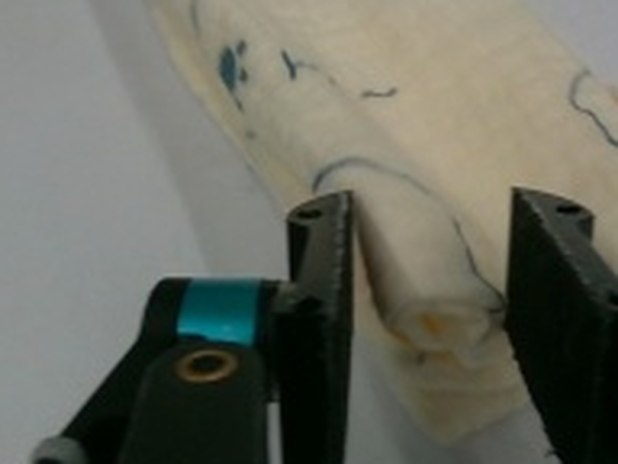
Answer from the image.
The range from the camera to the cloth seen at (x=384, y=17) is 14.8 cm.
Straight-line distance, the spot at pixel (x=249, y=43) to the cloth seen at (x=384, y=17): 3.1 cm.
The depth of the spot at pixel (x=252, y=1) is 16.5 cm.
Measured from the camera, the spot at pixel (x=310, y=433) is 7.1 cm away.
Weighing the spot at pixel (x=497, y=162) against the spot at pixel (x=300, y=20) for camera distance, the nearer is the spot at pixel (x=497, y=162).
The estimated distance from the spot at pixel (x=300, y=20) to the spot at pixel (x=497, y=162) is 6.4 cm.
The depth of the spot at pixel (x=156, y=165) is 18.1 cm.
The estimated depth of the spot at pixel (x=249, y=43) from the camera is 15.6 cm.
